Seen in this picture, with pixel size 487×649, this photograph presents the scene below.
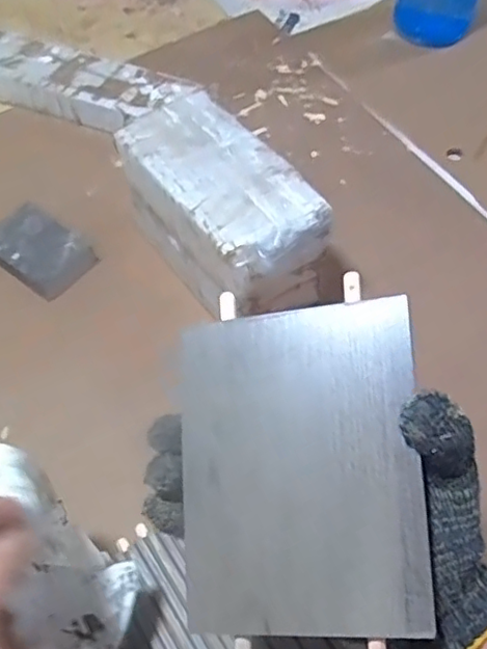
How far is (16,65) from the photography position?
804 mm

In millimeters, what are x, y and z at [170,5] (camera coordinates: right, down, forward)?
(-101, -434, 961)

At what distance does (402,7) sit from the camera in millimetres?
922

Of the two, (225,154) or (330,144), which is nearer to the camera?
(225,154)

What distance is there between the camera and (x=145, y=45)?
2.990 ft

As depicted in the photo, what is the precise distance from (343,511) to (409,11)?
0.84 meters

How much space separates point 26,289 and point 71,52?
33.4 cm

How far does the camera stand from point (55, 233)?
2.172ft

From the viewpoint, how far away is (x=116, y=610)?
1.068 ft

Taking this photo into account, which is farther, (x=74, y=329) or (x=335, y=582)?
(x=74, y=329)

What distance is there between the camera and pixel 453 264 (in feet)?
2.23

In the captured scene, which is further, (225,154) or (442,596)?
(225,154)

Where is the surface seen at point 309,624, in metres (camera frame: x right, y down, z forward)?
(0.030, 0.136, 0.262)

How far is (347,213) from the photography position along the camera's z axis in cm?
72.0

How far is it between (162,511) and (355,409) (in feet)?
0.36

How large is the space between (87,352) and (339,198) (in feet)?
1.08

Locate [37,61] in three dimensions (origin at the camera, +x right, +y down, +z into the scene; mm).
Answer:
(-246, -305, 812)

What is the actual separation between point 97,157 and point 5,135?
0.424 feet

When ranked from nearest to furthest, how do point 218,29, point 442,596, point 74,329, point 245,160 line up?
point 442,596, point 245,160, point 74,329, point 218,29

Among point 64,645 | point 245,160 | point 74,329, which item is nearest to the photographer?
point 64,645

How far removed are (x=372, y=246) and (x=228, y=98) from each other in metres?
0.28

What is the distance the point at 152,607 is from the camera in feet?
1.19

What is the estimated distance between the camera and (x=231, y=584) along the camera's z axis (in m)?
0.28
